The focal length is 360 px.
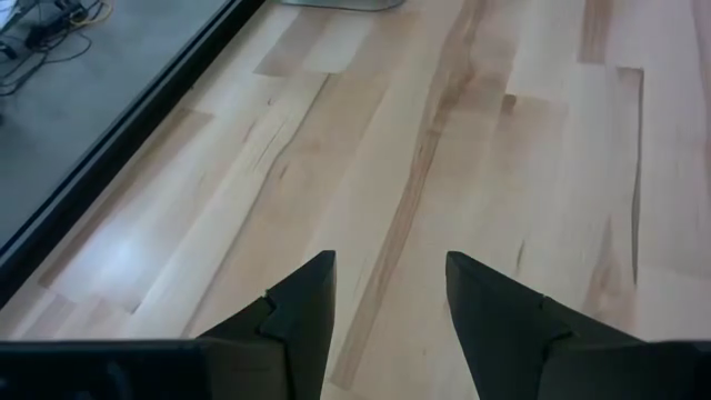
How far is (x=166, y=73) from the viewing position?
1.065 ft

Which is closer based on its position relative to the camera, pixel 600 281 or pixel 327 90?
pixel 600 281

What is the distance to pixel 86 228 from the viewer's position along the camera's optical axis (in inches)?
10.46

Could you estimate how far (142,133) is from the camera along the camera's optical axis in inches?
12.02

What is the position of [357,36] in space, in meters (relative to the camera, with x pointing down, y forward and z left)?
(-0.156, 0.334, 0.001)

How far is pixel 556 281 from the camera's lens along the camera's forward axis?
0.622ft

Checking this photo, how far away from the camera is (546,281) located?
0.19 m

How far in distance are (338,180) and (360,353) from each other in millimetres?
114

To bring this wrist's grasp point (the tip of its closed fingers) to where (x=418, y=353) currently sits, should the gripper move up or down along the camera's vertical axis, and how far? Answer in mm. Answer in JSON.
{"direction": "down", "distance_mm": 58}

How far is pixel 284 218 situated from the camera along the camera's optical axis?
0.789ft

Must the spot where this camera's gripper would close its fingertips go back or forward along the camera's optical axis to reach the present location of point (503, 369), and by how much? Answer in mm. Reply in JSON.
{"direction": "back", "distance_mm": 38}

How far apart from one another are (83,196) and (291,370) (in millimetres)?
293

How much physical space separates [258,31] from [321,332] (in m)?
0.36

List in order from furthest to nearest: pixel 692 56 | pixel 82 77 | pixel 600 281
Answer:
pixel 82 77 → pixel 692 56 → pixel 600 281

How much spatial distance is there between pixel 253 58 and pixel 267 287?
23.2 centimetres

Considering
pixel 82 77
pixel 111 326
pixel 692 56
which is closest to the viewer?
pixel 111 326

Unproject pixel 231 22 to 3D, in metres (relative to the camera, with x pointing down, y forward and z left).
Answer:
(-0.187, 0.371, 0.132)

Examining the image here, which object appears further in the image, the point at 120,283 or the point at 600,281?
the point at 120,283

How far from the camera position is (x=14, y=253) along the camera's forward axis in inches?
9.59

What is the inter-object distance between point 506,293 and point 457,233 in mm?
141

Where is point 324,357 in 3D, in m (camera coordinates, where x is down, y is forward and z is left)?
(0.038, 0.089, 0.008)

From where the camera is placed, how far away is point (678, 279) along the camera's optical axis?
0.590 feet

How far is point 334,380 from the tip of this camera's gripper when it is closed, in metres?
0.10

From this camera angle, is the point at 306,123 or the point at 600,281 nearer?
the point at 600,281

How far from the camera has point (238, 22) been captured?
377 mm

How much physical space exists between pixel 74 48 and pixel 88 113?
0.74 metres

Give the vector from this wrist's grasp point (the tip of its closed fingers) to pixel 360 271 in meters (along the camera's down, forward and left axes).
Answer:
(0.021, 0.102, 0.009)
